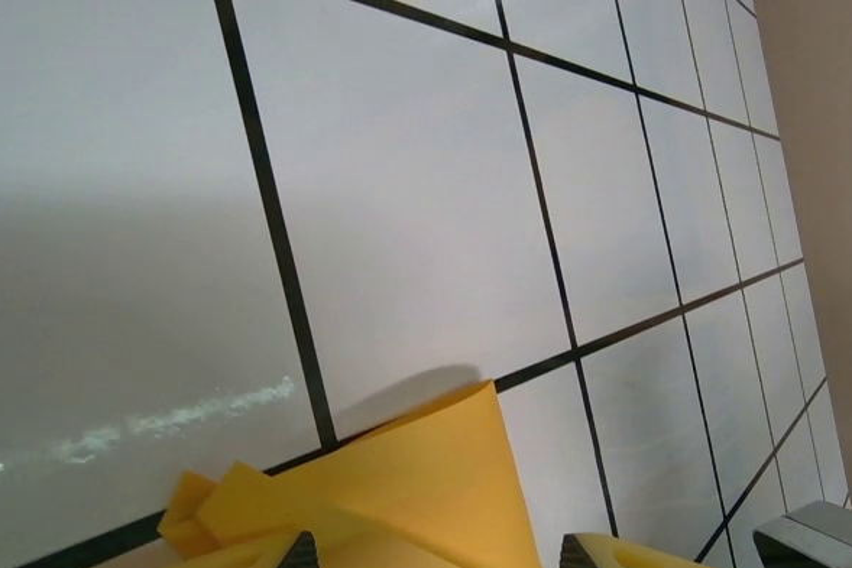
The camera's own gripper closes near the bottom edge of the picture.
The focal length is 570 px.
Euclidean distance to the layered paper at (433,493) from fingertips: 3 centimetres
